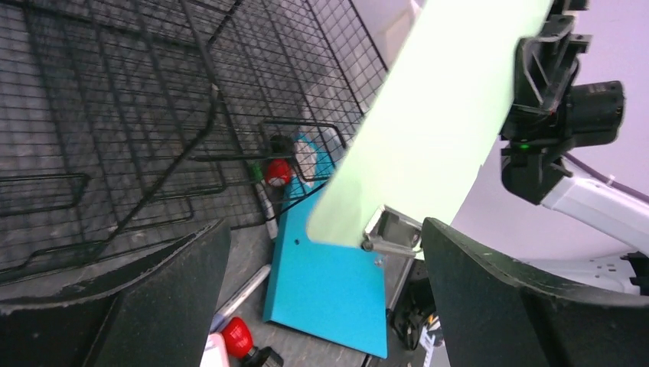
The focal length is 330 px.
- What's the depth to pixel column 320, row 251 in cm? No need to be exact.
- 49 cm
- Where along the depth axis is the clip at pixel column 392, row 232, counting from the camera in cm? No need to be exact.
- 20 cm
- Pixel column 496, row 36 vs pixel column 83, row 341: how much deeper into the scene is the first in cm? No need to be exact.
- 18 cm
- does the camera sit more than 40 cm from pixel column 499, row 187
Write 1 for yes and 0 for no.
- 1
- Pixel column 65, row 66 — depth in cm? No need to be exact.
- 37 cm
